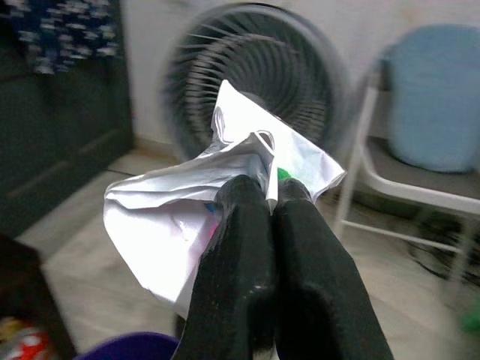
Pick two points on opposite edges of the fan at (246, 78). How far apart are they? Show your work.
True span ≈ 22.9 cm
Opposite edges: (164, 85), (342, 70)
Span in pixels = √((342 - 164)² + (85 - 70)²) = 179 px
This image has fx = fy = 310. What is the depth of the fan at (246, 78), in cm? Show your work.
Distance = focal length · true span / span in pixels = 310 · 22.9 / 179 = 39.7 cm
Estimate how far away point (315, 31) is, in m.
0.344
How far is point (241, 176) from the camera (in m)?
0.091
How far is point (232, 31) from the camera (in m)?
0.363
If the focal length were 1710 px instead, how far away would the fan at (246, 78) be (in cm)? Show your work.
Distance = focal length · true span / span in pixels = 1710 · 22.9 / 179 = 218.8 cm
